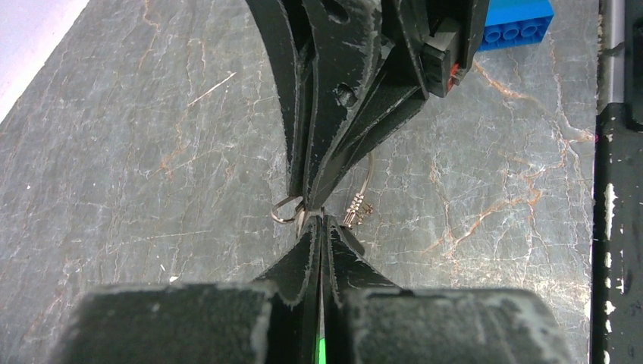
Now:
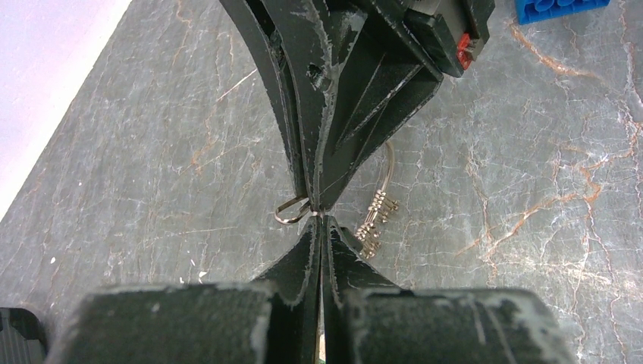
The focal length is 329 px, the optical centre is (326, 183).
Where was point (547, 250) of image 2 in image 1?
[499, 247]
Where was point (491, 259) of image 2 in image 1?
[453, 256]
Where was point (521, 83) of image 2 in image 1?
[475, 102]
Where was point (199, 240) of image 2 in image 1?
[170, 245]
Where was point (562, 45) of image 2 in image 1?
[507, 72]
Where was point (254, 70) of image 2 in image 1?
[228, 78]
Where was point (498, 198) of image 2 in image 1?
[458, 202]
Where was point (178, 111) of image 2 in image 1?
[146, 115]
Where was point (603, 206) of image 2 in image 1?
[542, 209]
